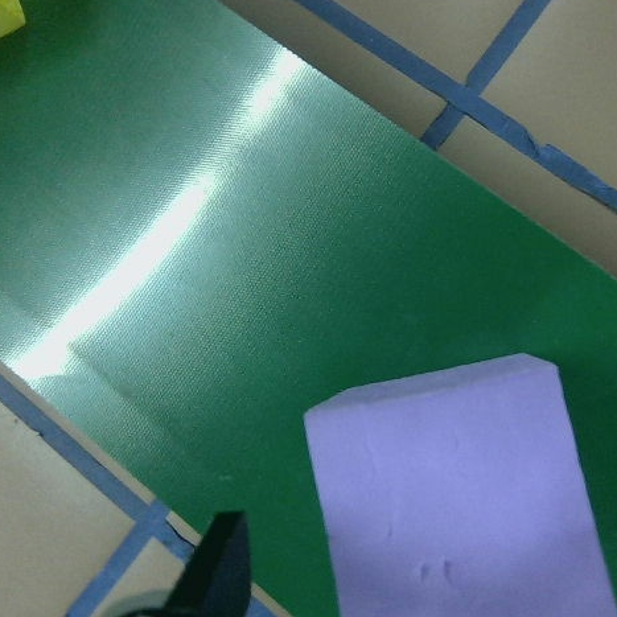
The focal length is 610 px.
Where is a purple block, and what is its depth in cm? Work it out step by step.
Location: (449, 478)
Edges: (328, 534), (583, 483)
Span in the image = √((583 - 328)² + (534 - 483)²) = 260 px
Real span ≈ 6.2 cm
Distance = focal length × real span / span in the image = 610 × 6.2 / 260 = 14.5 cm
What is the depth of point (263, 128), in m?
0.21
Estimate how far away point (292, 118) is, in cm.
21.0
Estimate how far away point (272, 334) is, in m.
0.21
